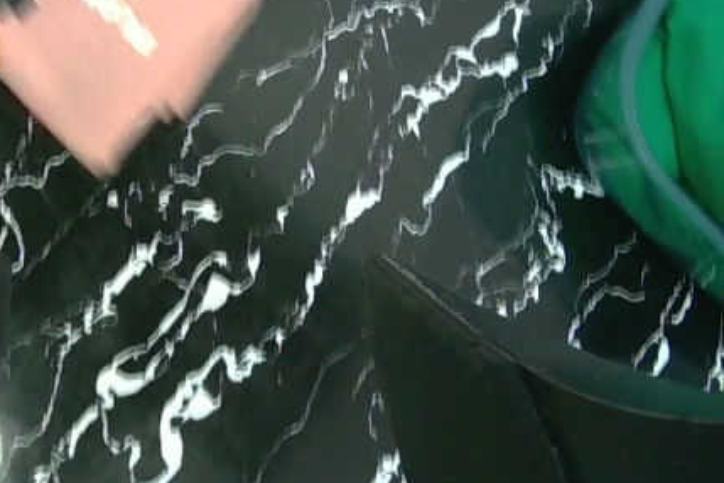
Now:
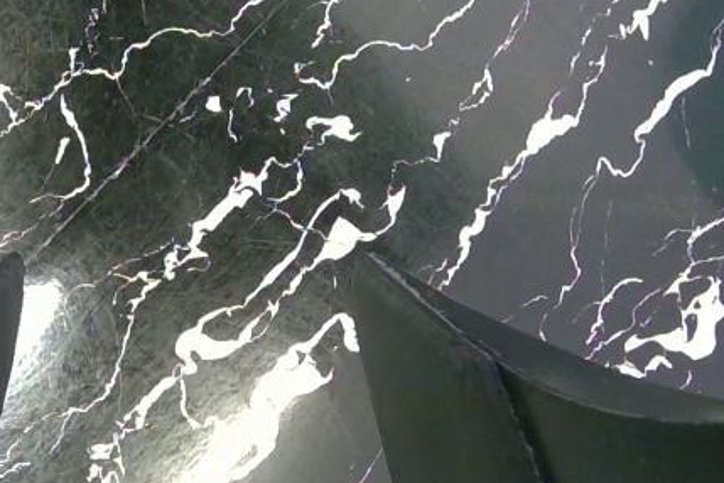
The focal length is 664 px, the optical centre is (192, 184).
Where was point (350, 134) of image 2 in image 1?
[214, 217]
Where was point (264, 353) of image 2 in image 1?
[166, 388]
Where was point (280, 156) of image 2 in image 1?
[165, 236]
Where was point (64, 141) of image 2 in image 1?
[3, 234]
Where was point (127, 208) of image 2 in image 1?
[53, 281]
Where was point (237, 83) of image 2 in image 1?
[128, 186]
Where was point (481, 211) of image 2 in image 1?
[319, 267]
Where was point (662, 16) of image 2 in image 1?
[426, 121]
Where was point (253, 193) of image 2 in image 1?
[147, 264]
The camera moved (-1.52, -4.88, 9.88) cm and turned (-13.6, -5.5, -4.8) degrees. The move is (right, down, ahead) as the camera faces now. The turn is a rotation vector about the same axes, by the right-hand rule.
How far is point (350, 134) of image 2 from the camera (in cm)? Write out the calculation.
Same point in image 1: (214, 217)
Lens distortion: small
Without the rotation = (214, 217) rotated by (13.6, 5.5, 4.8) degrees = (283, 62)
Disparity in y = 62 − 134 = -72 px
Pixels from centre = 62 − 184 = -122 px
Depth = (focal length × move down − pixels from centre × move ahead) ÷ disparity = (664 × (-4.88) − (-122) × 9.88) ÷ (-72) = (-3240.32 − (-1205.36)) ÷ (-72) = -2034.96 ÷ (-72) = 28.3 cm
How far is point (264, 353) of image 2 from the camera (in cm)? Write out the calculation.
Same point in image 1: (166, 388)
Lens distortion: small
Without the rotation = (166, 388) rotated by (13.6, 5.5, 4.8) degrees = (220, 224)
Disparity in y = 224 − 353 = -129 px
Pixels from centre = 224 − 184 = 40 px
Depth = (focal length × move down − pixels from centre × move ahead) ÷ disparity = (664 × (-4.88) − 40 × 9.88) ÷ (-129) = (-3240.32 − 395.2) ÷ (-129) = -3635.52 ÷ (-129) = 28.2 cm
